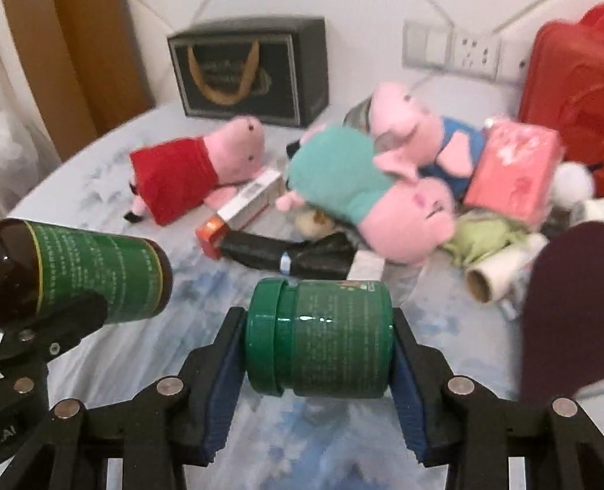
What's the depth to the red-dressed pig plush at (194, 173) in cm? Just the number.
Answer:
43.2
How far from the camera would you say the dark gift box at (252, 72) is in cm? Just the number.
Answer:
53.1
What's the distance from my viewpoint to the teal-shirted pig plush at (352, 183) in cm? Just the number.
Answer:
34.4
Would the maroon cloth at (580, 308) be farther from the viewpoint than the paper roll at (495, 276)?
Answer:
no
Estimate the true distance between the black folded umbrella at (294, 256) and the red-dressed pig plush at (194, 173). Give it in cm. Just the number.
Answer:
17.5
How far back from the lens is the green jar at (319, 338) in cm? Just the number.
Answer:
10.1
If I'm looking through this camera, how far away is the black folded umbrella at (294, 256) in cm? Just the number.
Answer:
36.6
